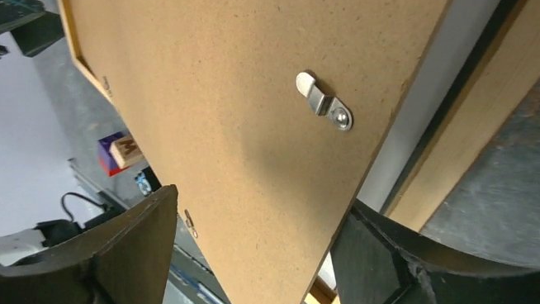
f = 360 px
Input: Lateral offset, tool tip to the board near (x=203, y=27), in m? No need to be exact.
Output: left 0.02m
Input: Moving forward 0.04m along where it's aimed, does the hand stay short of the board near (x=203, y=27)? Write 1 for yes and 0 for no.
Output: 1
